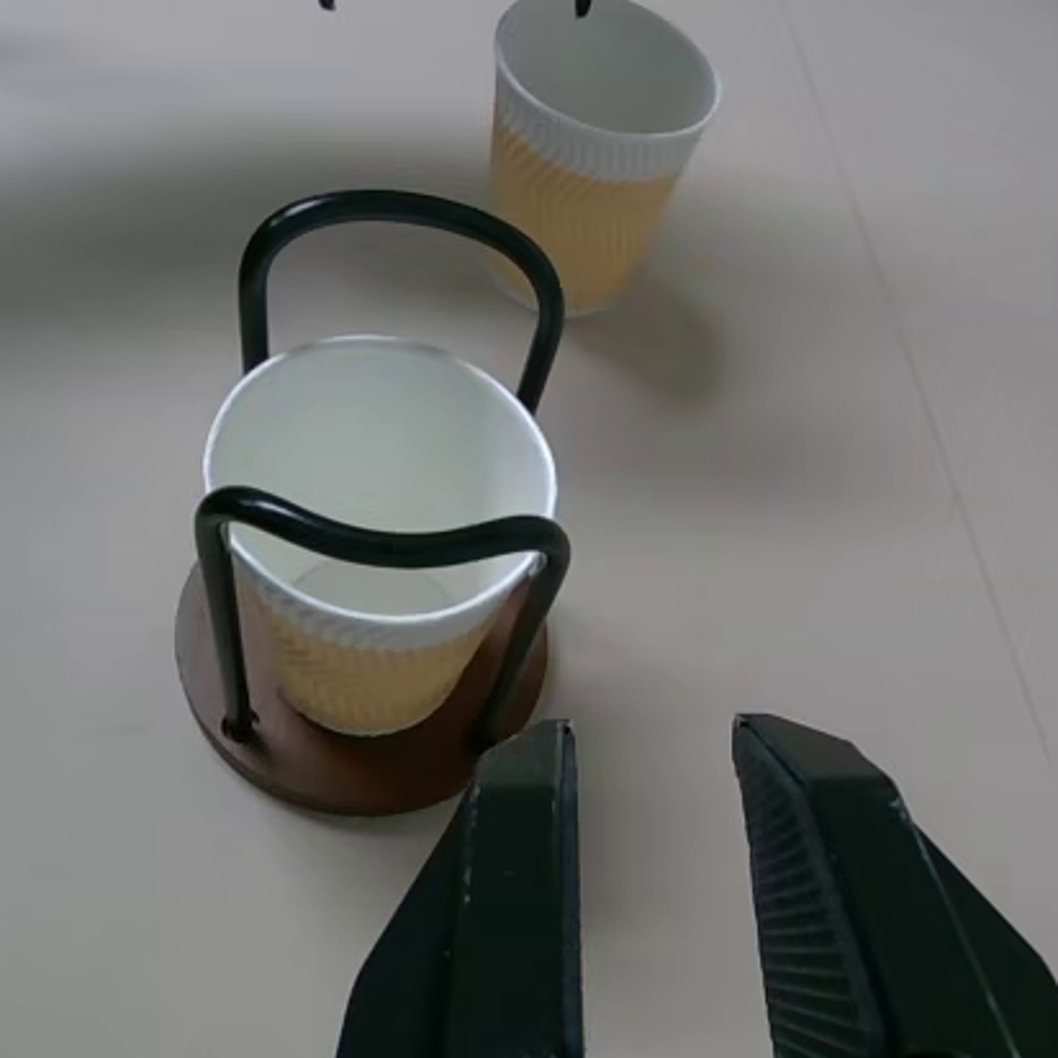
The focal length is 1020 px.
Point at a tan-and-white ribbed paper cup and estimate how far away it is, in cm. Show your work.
Location: (607, 96)
Edge pixels: (496, 106), (672, 191)
Apparent size = sqrt((672 - 496)**2 + (191 - 106)**2) = 195 px
Real size ~ 6.3 cm
Distance from the camera = focal length * real size / apparent size = 1020 * 6.3 / 195 = 33.0 cm
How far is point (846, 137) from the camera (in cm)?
47.8
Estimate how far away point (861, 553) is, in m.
0.36
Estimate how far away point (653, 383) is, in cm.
37.5
